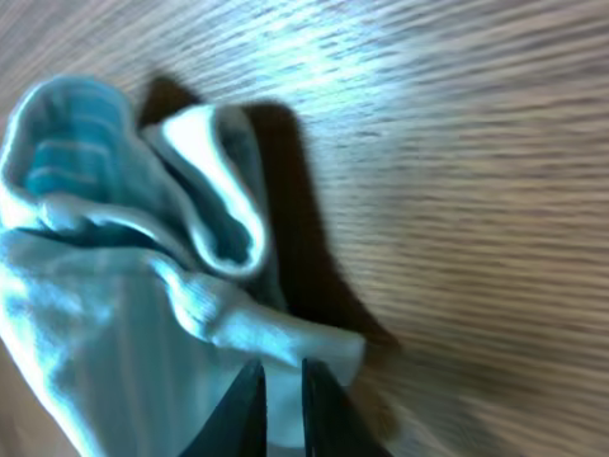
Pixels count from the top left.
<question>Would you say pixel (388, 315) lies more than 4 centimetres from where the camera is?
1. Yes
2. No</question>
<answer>1</answer>
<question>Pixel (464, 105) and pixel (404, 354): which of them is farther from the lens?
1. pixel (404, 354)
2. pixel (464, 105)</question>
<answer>1</answer>
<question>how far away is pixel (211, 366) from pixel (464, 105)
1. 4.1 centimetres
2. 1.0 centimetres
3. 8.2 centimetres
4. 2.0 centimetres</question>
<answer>3</answer>
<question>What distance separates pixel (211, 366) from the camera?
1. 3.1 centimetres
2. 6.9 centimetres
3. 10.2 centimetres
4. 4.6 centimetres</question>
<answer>3</answer>
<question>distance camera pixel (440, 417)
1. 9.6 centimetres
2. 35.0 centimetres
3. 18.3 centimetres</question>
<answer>1</answer>
